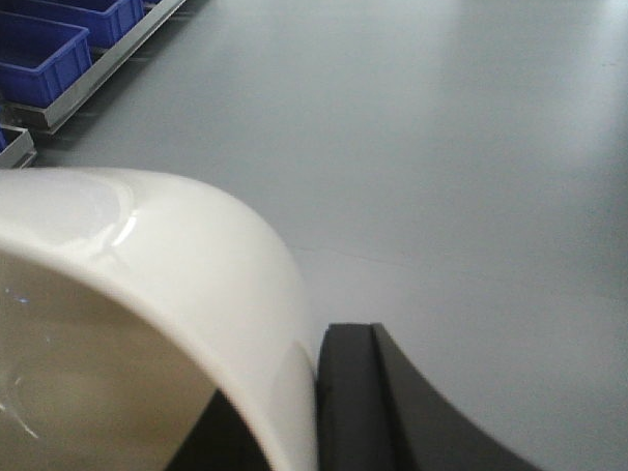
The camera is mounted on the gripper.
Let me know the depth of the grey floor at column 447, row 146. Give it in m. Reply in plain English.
The grey floor at column 447, row 146 is at a depth of 1.773 metres.
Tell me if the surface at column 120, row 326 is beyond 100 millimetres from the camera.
Yes
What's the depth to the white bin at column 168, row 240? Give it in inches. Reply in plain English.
The depth of the white bin at column 168, row 240 is 3.9 inches.
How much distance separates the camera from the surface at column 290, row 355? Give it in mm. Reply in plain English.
The camera is separated from the surface at column 290, row 355 by 104 millimetres.
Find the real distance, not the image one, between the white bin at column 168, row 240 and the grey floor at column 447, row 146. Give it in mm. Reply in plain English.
The 3D distance between the white bin at column 168, row 240 and the grey floor at column 447, row 146 comes to 1771 millimetres.
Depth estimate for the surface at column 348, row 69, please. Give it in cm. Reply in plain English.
The camera is separated from the surface at column 348, row 69 by 222.3 centimetres.
